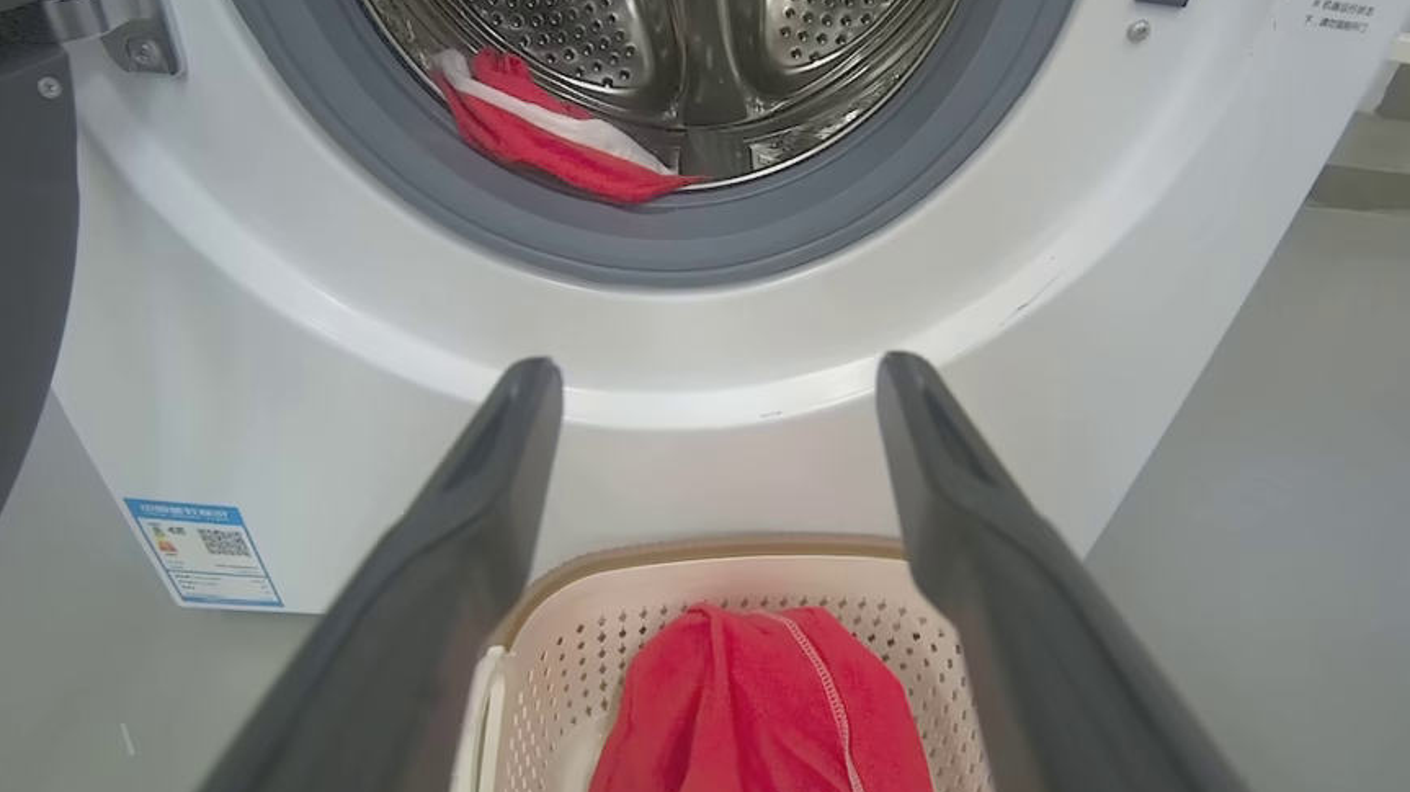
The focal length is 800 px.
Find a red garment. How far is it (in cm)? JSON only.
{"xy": [721, 753], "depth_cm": 39.2}
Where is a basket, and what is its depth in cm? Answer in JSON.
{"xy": [546, 685], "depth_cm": 46.3}
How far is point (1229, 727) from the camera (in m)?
0.538
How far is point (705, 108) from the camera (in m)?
0.421
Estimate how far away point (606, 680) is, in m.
0.495
